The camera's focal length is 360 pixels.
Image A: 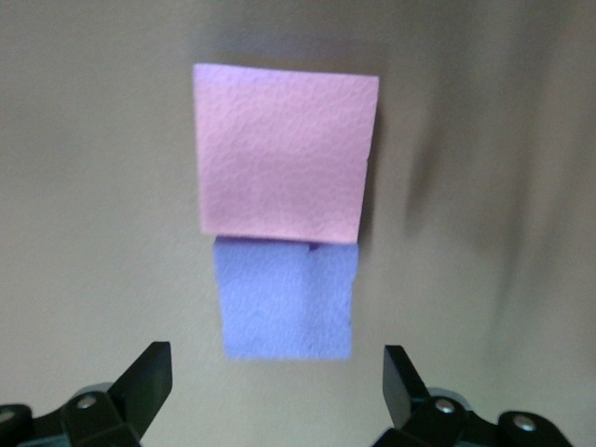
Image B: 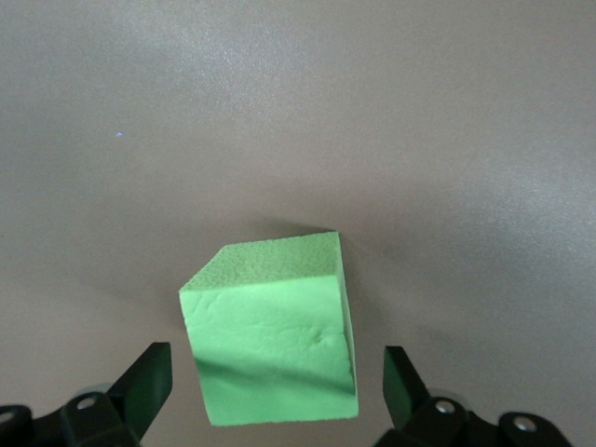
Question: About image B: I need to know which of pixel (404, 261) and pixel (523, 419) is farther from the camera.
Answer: pixel (404, 261)

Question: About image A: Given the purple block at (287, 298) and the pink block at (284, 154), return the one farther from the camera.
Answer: the purple block

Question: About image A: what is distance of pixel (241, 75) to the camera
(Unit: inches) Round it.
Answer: about 5 inches

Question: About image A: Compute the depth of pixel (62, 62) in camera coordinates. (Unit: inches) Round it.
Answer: about 7 inches

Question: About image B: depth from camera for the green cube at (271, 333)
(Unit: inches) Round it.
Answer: about 5 inches

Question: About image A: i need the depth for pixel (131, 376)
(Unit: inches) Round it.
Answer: about 5 inches

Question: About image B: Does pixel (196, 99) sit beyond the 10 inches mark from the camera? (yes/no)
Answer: no

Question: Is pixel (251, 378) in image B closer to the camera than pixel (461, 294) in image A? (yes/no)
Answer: yes

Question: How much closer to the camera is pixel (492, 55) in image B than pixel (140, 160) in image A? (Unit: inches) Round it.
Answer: 1 inch

